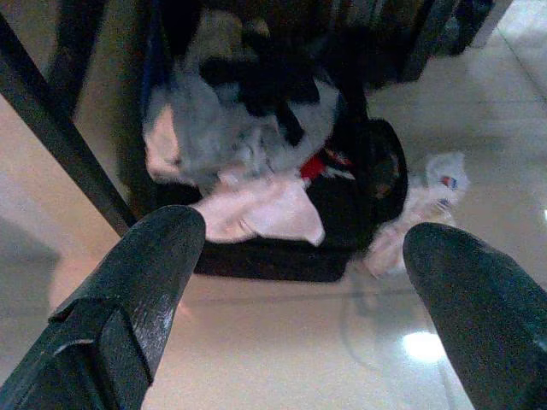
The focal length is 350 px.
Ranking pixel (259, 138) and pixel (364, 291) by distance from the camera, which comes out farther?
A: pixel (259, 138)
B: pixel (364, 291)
B
